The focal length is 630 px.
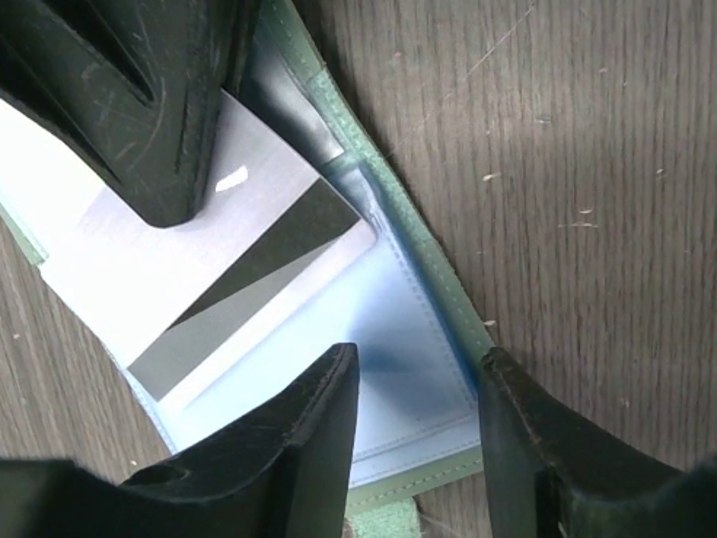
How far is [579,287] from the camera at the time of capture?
0.449 feet

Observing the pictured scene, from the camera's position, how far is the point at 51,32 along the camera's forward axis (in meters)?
0.119

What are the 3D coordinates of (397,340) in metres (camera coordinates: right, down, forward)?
(0.010, 0.017, 0.149)

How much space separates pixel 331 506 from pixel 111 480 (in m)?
0.130

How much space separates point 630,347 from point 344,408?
0.216ft

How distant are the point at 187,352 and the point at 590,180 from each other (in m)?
0.111

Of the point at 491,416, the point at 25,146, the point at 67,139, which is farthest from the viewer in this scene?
the point at 25,146

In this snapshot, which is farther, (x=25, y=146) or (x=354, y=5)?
(x=25, y=146)

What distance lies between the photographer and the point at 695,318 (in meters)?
0.129

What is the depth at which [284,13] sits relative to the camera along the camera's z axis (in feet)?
0.457

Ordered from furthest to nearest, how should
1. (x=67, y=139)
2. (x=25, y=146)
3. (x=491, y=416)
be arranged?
(x=25, y=146) > (x=67, y=139) > (x=491, y=416)

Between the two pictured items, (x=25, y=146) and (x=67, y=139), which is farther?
(x=25, y=146)

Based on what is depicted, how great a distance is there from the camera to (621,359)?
0.138 meters

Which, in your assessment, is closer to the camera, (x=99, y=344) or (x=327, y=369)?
(x=327, y=369)

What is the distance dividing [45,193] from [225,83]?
0.249 feet

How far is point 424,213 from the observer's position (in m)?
0.145

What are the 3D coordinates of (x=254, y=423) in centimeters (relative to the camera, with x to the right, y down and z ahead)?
(-1.5, 2.3, 9.7)

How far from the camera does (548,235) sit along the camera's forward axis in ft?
0.446

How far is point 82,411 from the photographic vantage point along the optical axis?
0.204 meters

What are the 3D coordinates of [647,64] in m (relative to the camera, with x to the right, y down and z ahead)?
(0.057, -0.040, 0.119)

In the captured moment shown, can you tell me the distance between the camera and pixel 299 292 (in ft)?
0.508

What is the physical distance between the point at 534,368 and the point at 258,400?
0.073 meters

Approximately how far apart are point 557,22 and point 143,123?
0.279 feet
